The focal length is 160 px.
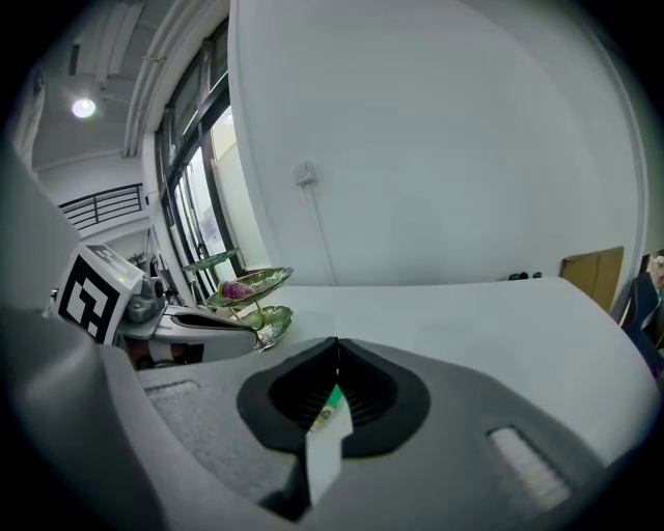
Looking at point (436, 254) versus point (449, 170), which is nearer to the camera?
point (449, 170)

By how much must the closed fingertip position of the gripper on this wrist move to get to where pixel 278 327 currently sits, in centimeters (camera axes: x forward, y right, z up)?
(30.4, -15.2, -12.9)

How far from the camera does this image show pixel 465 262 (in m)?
0.481

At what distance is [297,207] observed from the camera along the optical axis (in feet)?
2.281

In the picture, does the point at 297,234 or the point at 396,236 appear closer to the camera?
the point at 396,236

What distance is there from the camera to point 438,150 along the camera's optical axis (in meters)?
0.401

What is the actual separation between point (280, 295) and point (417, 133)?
0.860m

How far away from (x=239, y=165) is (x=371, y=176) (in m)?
1.306

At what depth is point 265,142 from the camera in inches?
24.91

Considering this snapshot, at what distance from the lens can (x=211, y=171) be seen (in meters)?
1.275

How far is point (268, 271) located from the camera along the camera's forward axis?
0.409 metres

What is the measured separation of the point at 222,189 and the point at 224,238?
0.522 meters

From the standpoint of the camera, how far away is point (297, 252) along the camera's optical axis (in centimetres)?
78.1

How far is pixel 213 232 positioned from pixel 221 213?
373 mm

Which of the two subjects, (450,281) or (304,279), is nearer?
(450,281)

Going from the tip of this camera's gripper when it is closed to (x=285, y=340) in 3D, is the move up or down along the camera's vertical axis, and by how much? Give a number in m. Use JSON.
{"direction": "down", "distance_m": 0.156}

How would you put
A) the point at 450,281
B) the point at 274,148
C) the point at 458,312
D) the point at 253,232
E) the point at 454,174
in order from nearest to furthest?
1. the point at 458,312
2. the point at 454,174
3. the point at 450,281
4. the point at 274,148
5. the point at 253,232

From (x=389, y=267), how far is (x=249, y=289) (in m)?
0.504

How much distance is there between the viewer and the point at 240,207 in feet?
4.322

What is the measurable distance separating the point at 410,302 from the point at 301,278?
22.64 inches

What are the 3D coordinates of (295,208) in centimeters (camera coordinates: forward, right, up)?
(70.1, -18.6, 25.3)

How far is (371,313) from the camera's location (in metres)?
0.412

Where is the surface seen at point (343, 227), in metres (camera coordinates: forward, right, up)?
(0.639, 0.037, 0.146)

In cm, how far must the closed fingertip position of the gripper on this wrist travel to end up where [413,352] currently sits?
24.3

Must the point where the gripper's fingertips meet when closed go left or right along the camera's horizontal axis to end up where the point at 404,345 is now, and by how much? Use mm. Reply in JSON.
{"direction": "right", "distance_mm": 144}

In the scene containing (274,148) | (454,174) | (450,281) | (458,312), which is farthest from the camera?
(274,148)

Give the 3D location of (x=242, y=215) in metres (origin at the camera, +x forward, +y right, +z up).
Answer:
(1.340, -0.885, 0.456)
